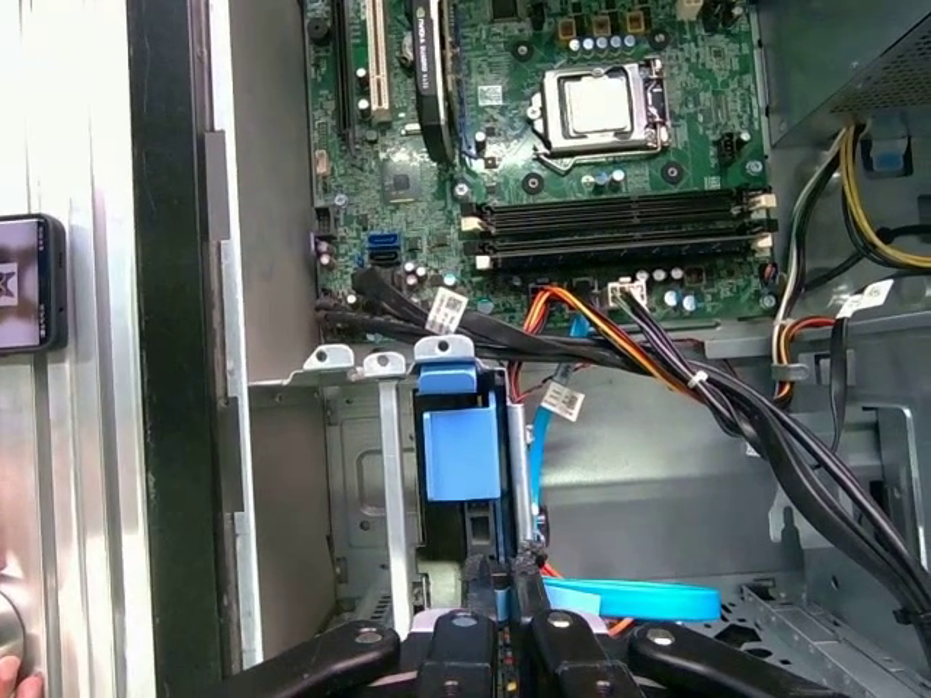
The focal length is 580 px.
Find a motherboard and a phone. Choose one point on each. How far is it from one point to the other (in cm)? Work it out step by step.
Motherboard: pixel (509, 146), depth ≈ 31.1 cm
Phone: pixel (34, 275), depth ≈ 32.5 cm
Gap in the image plane ≈ 27.9 cm
Depth gap = 32.5 − 31.1 = 1.4 cm
Total distance = √(gap in the image plane² + depth gap²) = √(27.9² + 1.4²) = 27.9 cm
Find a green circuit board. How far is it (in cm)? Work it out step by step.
Location: (376, 182)
Edges: (314, 162), (766, 158)
Size in pixels = √((766 − 314)² + (162 − 158)²) = 452 px
Real size ≈ 24.4 cm
Depth = focal length × real size ÷ size in pixels = 580 × 24.4 ÷ 452 = 31.3 cm
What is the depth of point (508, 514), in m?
0.17
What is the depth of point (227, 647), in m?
0.15
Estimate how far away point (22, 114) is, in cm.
34.3
